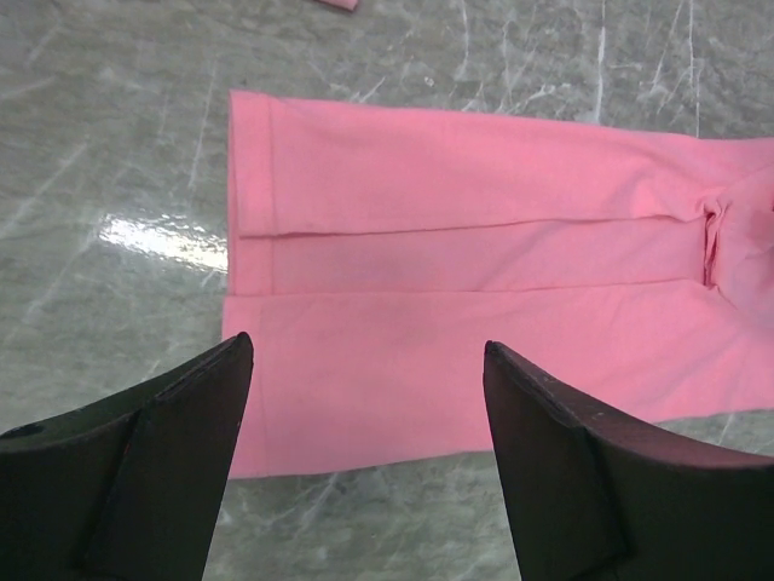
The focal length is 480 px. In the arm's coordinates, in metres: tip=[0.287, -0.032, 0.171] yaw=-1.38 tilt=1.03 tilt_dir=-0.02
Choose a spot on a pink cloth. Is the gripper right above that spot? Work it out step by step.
Pink cloth: pixel (402, 236)
Spot straight below the gripper: (297, 348)
Gap right in the picture ≈ 0.069 m
Gap up in the picture ≈ 0.075 m
Picture right, in the arm's axes = (cos(yaw), sin(yaw)) = (cos(-1.38), sin(-1.38)) = (0.190, -0.982)
Picture up, in the arm's axes = (-sin(yaw), cos(yaw)) = (0.982, 0.190)
Move = gap right * picture right + gap up * picture up = 0.069 * (0.190, -0.982) + 0.075 * (0.982, 0.190) = (0.087, -0.054) m
Goal = tip + move = (0.287, -0.032) + (0.087, -0.054) = (0.374, -0.086) m
Distance to move = sqrt(0.087^2 + (-0.054)^2) = 0.102 m
Lined up (within 0.02 m)? 0.102 >= 0.02, so no
